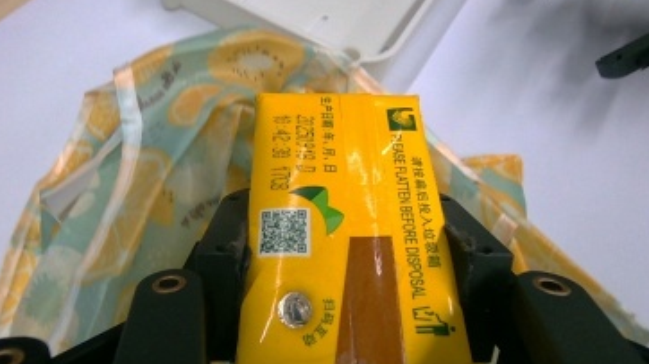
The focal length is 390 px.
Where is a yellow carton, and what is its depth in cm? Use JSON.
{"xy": [352, 314], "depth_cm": 7.2}
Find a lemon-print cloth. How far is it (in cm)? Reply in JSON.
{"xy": [155, 158], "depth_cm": 14.7}
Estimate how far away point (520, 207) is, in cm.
22.3
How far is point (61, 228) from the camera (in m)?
0.17
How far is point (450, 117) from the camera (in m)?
0.28
